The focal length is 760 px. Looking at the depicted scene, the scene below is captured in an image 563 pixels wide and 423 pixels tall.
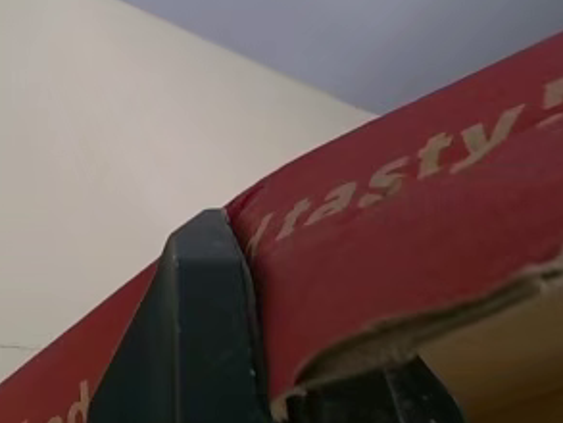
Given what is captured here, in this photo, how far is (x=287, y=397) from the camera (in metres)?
0.07

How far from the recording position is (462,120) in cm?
7.4

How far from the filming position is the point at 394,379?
6.8 cm

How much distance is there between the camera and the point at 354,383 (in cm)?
6.6

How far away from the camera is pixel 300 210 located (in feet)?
0.26

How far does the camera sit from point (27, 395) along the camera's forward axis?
0.404ft

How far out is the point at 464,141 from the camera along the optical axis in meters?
0.07

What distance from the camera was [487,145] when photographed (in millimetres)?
70

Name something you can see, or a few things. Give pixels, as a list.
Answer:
- red printed cardboard (421,222)
